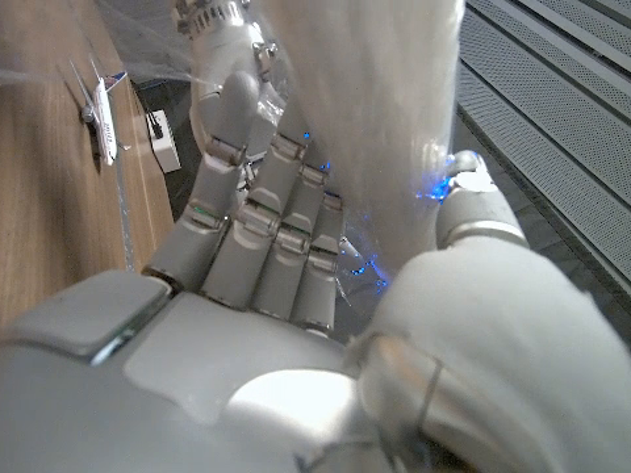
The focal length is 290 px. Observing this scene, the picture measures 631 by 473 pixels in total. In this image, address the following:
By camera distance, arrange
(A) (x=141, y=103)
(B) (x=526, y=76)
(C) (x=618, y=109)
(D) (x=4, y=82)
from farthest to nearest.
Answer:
(B) (x=526, y=76) > (C) (x=618, y=109) > (A) (x=141, y=103) > (D) (x=4, y=82)

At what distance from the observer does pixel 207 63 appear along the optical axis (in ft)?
0.66

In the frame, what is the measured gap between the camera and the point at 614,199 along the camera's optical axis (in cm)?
119.9

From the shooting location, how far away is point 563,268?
686 mm

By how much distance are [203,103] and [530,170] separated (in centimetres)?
155.5

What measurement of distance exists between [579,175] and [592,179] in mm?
42

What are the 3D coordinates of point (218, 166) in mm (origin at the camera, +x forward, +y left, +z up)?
(109, 37, 25)

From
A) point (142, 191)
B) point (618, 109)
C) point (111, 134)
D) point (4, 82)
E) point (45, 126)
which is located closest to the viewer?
point (4, 82)

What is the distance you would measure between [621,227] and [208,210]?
1.61m

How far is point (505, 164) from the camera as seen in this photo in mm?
812

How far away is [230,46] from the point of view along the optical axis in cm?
20.3

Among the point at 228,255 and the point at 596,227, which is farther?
the point at 596,227

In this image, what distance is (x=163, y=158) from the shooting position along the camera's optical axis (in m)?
0.71

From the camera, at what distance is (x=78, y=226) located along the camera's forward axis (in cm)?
23.8

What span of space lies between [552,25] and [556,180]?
1.778ft

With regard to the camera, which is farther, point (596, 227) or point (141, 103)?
point (596, 227)

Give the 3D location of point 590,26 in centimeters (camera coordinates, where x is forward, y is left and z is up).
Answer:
(112.7, -95.5, 67.4)

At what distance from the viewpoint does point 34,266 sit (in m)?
0.17

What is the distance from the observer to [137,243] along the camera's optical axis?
0.36m

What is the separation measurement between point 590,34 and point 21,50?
159.0 centimetres

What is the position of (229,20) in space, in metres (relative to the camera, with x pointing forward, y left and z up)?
(0.201, 0.060, 0.137)

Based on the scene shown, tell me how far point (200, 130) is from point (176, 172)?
2.062 feet

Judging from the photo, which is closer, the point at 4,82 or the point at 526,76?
the point at 4,82
